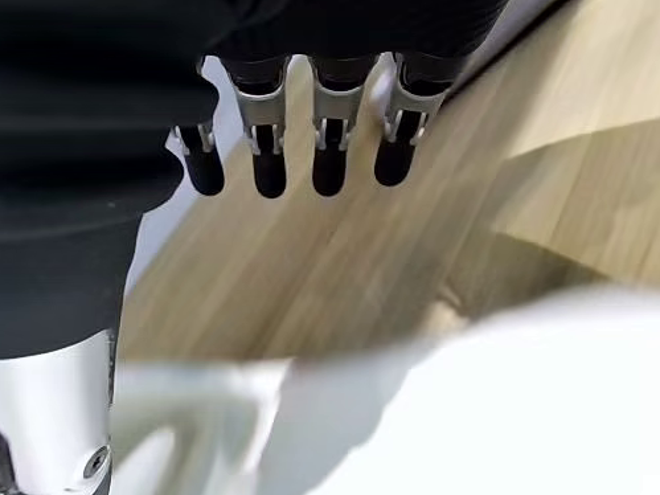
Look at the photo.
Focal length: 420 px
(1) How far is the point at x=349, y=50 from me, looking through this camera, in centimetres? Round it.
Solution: 8 cm
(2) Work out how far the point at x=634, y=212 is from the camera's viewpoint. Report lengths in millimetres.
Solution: 120 mm
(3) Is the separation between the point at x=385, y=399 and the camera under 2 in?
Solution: No
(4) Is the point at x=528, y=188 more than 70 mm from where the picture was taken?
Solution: Yes
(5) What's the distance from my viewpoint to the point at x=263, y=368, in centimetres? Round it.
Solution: 17 cm
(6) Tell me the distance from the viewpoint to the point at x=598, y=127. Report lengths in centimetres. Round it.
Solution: 15 cm
